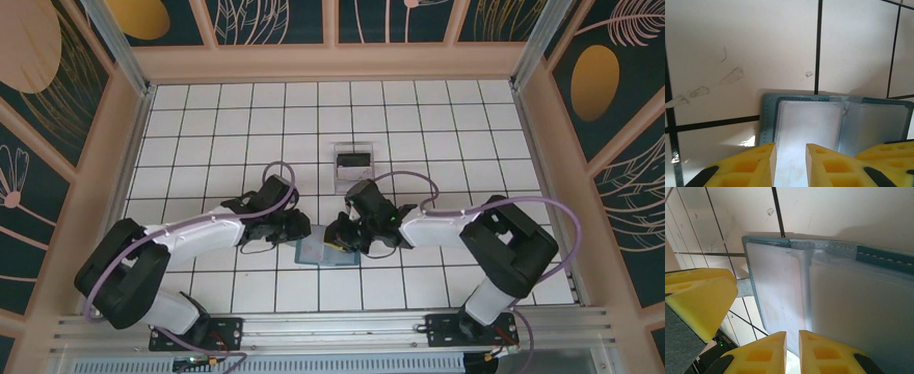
Query: From this vantage point, how far off is the card holder at (860,303)? A rough figure will do.
Result: 3 inches
Query: How far away from the viewer does the narrow slit at (806,288) sit? A rough figure will do.
Result: 4 inches
Query: How far does the camera sit from point (703,201)? A rough figure will do.
Result: 7 inches
